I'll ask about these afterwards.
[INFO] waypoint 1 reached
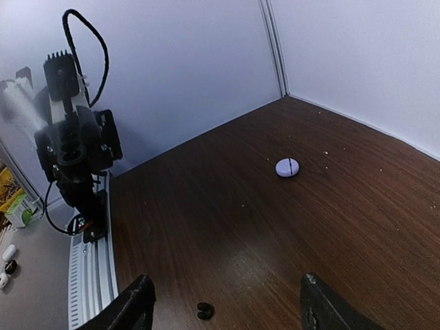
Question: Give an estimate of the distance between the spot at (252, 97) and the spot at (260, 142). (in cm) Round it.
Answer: Approximately 30cm

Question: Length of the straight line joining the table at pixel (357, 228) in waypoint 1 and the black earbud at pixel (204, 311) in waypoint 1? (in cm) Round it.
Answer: Approximately 28cm

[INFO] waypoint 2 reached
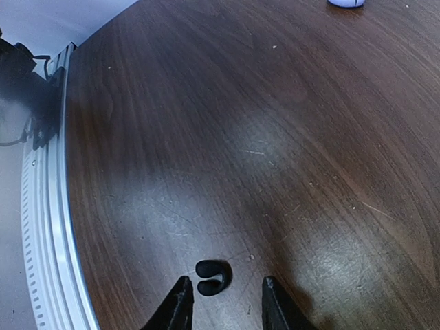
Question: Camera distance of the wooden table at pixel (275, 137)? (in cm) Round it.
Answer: Approximately 18cm

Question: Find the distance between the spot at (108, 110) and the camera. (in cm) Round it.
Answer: Approximately 26cm

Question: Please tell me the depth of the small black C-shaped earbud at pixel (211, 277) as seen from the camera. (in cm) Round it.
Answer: Approximately 15cm

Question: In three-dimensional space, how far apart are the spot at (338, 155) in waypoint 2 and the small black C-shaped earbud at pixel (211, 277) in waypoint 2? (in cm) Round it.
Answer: Approximately 13cm

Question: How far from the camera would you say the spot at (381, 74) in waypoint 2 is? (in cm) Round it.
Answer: Approximately 17cm

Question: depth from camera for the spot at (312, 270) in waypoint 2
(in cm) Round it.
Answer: Approximately 14cm

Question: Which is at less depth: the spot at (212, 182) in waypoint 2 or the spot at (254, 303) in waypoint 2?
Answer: The spot at (254, 303) in waypoint 2

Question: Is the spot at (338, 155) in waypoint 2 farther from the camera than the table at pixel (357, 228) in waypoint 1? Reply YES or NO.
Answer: NO

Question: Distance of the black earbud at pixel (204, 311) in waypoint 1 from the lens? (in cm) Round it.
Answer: Approximately 29cm

